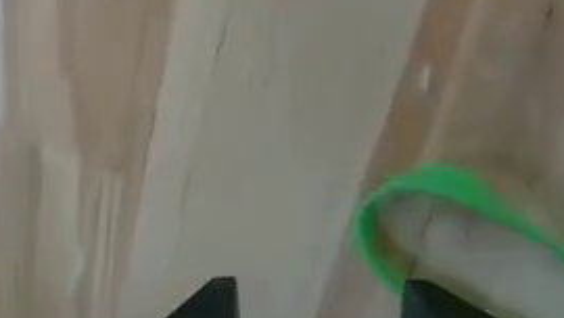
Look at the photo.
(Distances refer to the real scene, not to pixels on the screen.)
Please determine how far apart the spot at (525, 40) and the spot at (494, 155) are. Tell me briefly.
That's roughly 21 millimetres.
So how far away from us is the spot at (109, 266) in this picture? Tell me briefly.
Around 157 millimetres.
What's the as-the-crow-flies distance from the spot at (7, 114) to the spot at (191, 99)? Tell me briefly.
Estimated: 46 millimetres.
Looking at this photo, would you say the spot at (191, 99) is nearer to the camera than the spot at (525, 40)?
No
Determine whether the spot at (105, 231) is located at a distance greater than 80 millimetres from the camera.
Yes
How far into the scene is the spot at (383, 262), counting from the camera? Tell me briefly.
135 millimetres.
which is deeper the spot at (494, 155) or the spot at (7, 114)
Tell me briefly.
The spot at (7, 114) is farther.
